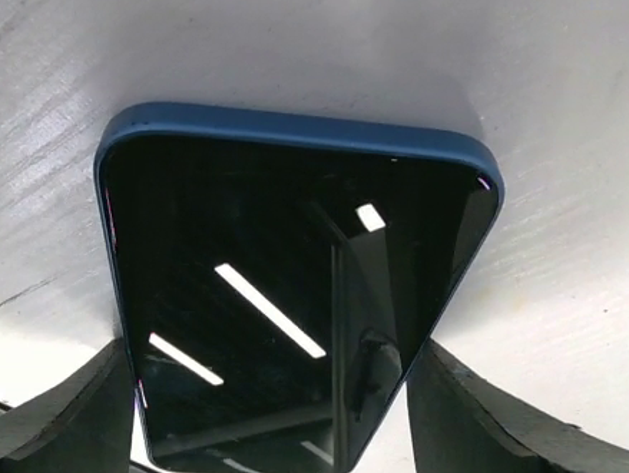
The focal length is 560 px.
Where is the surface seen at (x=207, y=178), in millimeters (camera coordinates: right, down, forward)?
(-19, -10, 97)

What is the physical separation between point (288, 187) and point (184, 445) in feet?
0.349

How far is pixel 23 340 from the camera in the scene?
13.9 cm

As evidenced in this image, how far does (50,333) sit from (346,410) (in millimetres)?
81

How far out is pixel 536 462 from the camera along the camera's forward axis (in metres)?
0.068

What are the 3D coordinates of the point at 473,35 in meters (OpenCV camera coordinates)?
(0.024, -0.030, 0.089)

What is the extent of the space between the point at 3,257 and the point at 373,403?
99mm

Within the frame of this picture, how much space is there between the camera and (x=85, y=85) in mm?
91

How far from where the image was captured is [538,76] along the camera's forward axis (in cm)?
9.5

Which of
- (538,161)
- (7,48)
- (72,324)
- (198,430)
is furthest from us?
(198,430)

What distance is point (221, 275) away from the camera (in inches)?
4.48

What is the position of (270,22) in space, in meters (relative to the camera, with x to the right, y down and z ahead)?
(-0.007, -0.032, 0.086)

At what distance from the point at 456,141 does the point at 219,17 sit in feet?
0.144

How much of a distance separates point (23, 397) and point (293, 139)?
0.412 ft

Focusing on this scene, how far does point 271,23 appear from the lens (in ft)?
0.281

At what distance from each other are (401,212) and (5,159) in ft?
0.238

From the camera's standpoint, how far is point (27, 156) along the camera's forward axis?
10.0 cm

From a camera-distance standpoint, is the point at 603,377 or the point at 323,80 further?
the point at 603,377

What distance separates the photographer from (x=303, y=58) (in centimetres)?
9.0

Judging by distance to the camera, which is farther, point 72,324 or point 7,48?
point 72,324

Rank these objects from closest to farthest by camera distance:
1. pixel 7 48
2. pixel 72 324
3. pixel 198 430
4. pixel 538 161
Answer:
1. pixel 7 48
2. pixel 538 161
3. pixel 72 324
4. pixel 198 430

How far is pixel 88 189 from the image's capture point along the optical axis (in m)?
0.106

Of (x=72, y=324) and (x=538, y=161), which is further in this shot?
(x=72, y=324)
